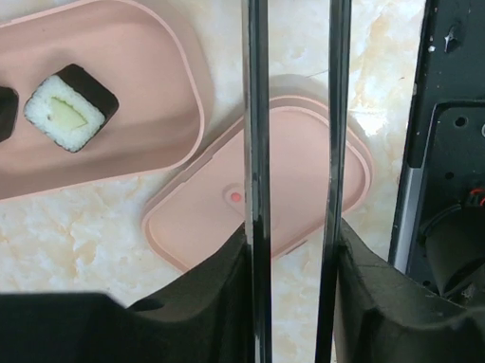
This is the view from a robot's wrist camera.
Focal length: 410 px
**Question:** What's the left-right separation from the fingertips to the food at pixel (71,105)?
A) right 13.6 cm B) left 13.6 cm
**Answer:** B

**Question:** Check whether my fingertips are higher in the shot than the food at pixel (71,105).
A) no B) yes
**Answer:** A

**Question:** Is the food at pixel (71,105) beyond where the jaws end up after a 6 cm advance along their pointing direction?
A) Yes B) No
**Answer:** A

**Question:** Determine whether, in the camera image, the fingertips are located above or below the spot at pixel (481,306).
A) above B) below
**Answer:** A

